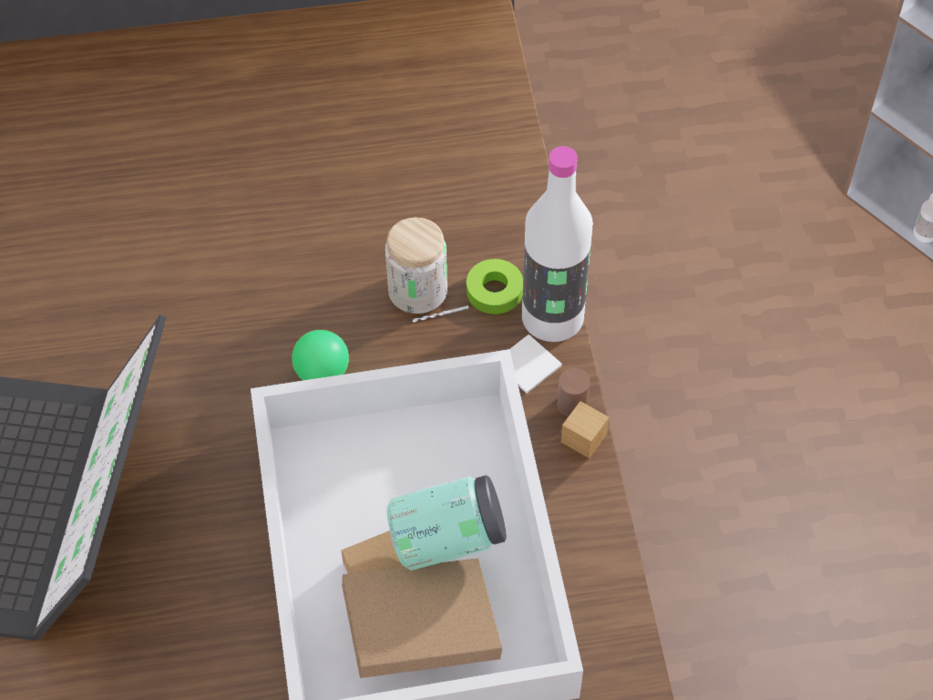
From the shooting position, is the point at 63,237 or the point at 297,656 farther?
the point at 63,237

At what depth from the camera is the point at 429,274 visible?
1.971m

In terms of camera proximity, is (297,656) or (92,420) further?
(92,420)

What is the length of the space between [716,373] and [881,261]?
1.375 ft

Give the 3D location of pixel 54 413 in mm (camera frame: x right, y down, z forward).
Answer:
(-483, 74, 1948)

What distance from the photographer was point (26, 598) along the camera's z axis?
181.8 centimetres

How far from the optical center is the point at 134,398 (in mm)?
1762

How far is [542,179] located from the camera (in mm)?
2153

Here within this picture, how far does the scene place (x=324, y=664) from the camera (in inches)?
70.25

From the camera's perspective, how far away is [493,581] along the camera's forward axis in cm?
183.7

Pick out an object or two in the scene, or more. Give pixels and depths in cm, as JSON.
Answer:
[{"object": "jar", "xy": [416, 265], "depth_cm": 195.4}]

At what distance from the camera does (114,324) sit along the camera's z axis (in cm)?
203.3

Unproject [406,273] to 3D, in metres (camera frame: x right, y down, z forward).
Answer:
(-0.071, -0.090, 1.965)

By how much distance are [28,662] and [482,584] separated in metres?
0.496

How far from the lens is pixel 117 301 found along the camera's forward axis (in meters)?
2.051

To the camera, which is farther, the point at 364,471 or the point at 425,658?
the point at 364,471

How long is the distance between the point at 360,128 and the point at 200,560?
649 millimetres

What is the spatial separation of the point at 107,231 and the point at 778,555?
4.328ft
